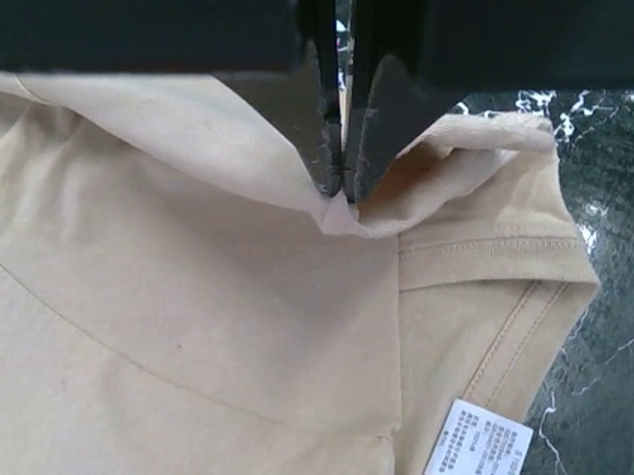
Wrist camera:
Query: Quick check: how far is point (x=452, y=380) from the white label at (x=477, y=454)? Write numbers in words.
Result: Twenty-eight millimetres
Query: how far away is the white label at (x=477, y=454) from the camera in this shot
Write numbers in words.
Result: Two hundred eleven millimetres
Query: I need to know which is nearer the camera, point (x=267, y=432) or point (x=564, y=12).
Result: Point (x=564, y=12)
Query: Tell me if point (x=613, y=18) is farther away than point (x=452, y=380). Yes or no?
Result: No
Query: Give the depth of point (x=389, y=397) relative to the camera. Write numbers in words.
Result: Two hundred nineteen millimetres
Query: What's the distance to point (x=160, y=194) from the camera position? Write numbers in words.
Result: Two hundred fifty-three millimetres
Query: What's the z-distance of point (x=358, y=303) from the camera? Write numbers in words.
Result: Two hundred thirty-one millimetres
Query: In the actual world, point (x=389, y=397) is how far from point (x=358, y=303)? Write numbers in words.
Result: Thirty-eight millimetres
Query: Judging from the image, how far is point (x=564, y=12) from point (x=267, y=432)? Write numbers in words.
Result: Two hundred five millimetres
